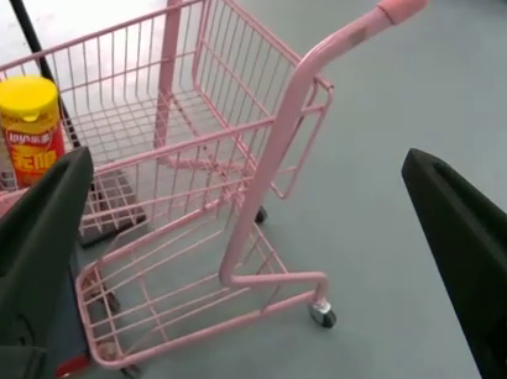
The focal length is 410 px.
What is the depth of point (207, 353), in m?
1.109
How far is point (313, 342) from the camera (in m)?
1.140
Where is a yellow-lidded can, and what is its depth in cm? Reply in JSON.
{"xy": [25, 95], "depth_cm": 47.5}
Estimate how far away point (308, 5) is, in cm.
249.9
